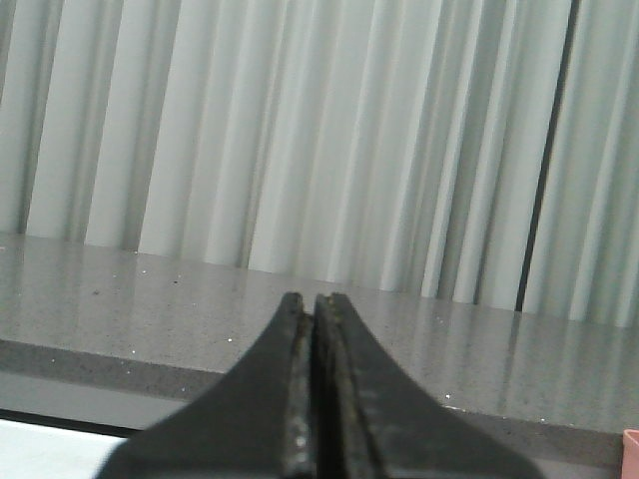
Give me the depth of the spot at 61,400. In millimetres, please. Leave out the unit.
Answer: 593
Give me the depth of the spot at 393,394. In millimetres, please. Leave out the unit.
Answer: 75
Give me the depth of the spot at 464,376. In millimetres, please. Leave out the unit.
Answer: 691
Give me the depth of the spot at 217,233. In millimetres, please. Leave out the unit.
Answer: 1203
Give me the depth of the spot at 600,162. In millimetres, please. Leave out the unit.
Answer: 1196
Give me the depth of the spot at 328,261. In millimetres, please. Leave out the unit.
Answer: 1218
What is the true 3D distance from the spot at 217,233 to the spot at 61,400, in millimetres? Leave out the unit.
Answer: 639
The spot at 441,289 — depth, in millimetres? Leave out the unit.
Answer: 1247
